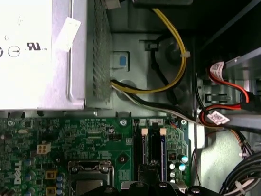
the spot at pixel (253, 178) or the spot at pixel (31, 23) farther away ... the spot at pixel (253, 178)
camera depth of the cpu socket @ (87, 186) ... 21.5 centimetres
depth to the spot at pixel (34, 109) ... 8.7 centimetres
more remote of the spot at pixel (250, 175) and the spot at pixel (119, 46) ... the spot at pixel (119, 46)
distance from camera to the spot at pixel (78, 173) ... 21.8 centimetres
